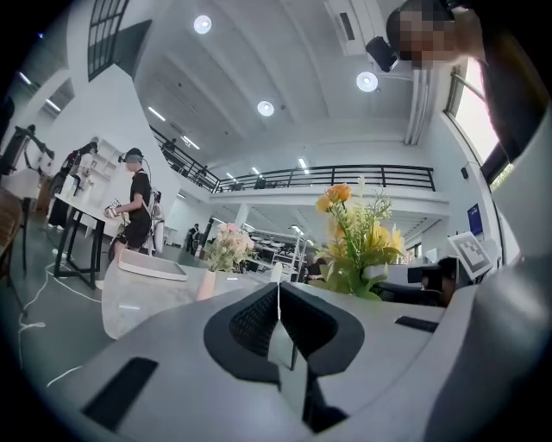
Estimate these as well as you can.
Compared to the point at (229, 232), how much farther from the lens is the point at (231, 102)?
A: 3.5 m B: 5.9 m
A
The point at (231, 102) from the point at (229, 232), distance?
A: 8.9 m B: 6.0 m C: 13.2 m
B
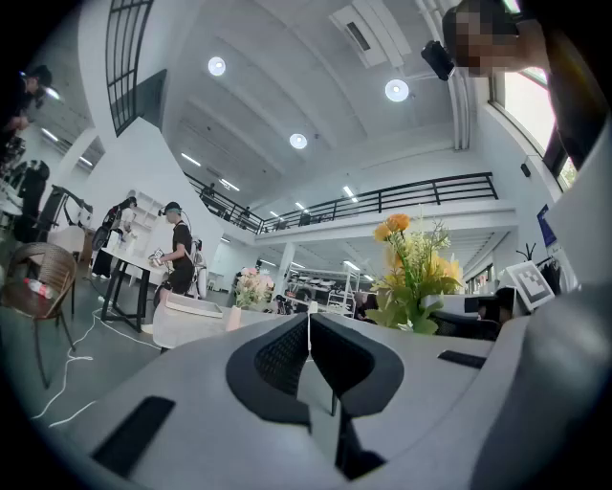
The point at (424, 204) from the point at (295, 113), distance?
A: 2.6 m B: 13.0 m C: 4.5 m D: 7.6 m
C
